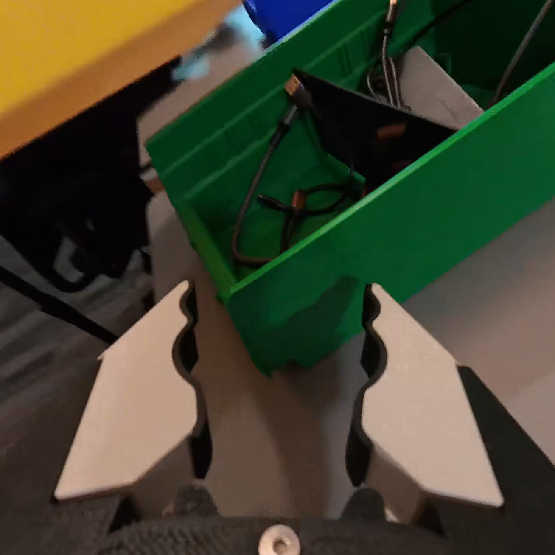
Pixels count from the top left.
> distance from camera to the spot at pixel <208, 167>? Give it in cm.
31.3cm
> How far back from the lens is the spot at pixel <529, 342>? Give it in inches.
6.8in
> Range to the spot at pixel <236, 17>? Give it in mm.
820mm
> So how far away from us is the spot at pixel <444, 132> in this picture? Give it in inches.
7.2in
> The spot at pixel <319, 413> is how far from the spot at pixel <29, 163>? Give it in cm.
75.8cm
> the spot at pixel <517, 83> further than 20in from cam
Nope
